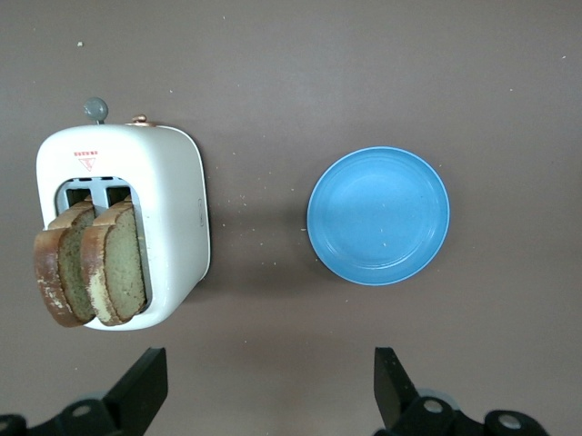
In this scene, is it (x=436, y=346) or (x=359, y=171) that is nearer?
(x=359, y=171)

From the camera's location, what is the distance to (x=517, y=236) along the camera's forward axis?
20.26 inches

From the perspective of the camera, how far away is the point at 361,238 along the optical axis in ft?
1.683

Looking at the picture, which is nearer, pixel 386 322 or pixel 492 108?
pixel 492 108

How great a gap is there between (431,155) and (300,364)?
14.92 inches

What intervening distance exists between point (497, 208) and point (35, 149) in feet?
2.196

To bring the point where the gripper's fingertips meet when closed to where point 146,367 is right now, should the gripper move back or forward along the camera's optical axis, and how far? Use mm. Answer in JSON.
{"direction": "back", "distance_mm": 33}

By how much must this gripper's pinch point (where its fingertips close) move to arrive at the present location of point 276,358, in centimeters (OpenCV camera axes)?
(-1.7, 15.8, 40.2)

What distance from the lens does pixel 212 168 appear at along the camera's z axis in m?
0.501

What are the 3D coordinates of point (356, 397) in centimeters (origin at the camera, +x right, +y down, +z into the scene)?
(10.4, 29.1, 58.0)

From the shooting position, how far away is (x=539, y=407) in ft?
1.896

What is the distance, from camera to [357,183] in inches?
19.55

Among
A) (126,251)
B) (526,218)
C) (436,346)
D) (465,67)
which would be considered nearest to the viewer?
(126,251)

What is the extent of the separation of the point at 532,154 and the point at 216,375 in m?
0.582

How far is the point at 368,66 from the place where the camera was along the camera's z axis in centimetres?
46.7

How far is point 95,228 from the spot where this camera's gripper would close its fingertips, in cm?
22.0

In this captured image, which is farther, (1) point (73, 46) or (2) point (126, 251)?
(1) point (73, 46)

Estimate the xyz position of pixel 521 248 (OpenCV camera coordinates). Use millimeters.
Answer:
(338, 39, 518)

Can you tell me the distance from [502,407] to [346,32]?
63.4 cm

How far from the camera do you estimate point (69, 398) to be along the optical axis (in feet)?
1.939

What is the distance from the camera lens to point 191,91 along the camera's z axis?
1.569ft

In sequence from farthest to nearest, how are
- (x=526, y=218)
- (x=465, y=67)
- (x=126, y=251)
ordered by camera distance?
1. (x=526, y=218)
2. (x=465, y=67)
3. (x=126, y=251)

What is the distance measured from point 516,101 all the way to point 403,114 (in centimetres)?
15.2

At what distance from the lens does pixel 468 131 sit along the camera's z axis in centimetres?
48.3

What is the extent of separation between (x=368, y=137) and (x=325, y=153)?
0.209 feet

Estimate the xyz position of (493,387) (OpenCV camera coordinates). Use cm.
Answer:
(32.6, 27.1, 57.1)

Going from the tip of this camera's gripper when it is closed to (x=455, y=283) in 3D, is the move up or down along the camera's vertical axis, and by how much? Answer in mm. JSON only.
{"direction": "down", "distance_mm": 32}
